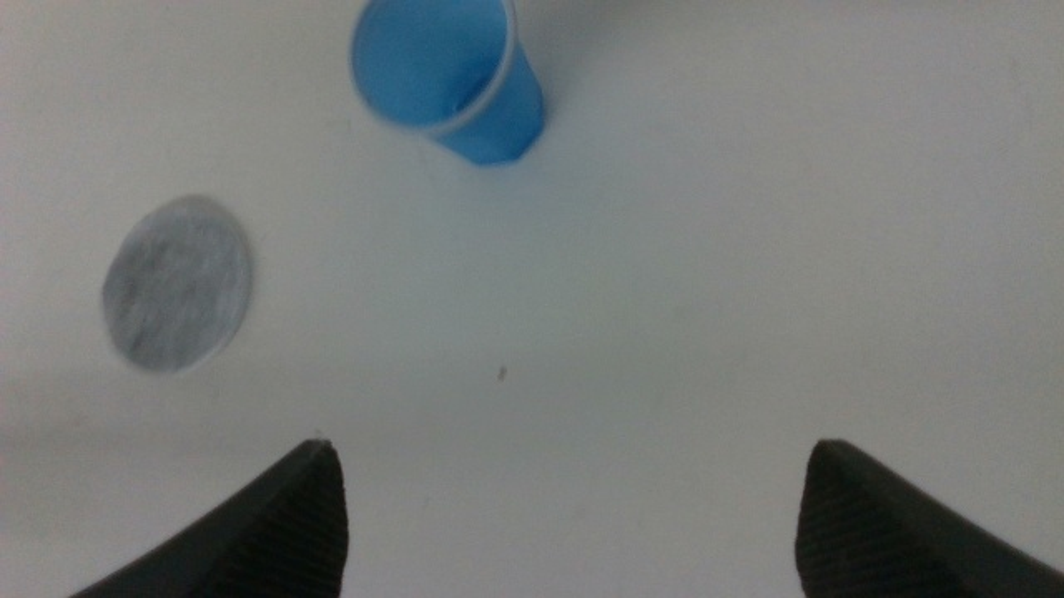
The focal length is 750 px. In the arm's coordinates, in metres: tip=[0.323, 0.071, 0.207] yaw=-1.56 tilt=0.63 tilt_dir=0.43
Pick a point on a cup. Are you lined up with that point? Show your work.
Cup: at (446, 75)
Where the gripper would land if lowered vertically: (690, 482)
Offset right in the image ~ -0.098 m
Offset up in the image ~ 0.181 m
Image right, in the arm's axes = (cos(yaw), sin(yaw)) = (cos(-1.56), sin(-1.56)) = (0.011, -1.000)
Image up, in the arm's axes = (-sin(yaw), cos(yaw)) = (1.000, 0.011)
Move = offset right * image right + offset up * image up = -0.098 * (0.011, -1.000) + 0.181 * (1.000, 0.011) = (0.180, 0.100) m
New position = tip + move = (0.323, 0.071) + (0.180, 0.100) = (0.503, 0.171) m
Distance to move = sqrt(0.180**2 + 0.100**2) = 0.206 m
Lined up (within 0.02 m)? 0.206 >= 0.02, so no
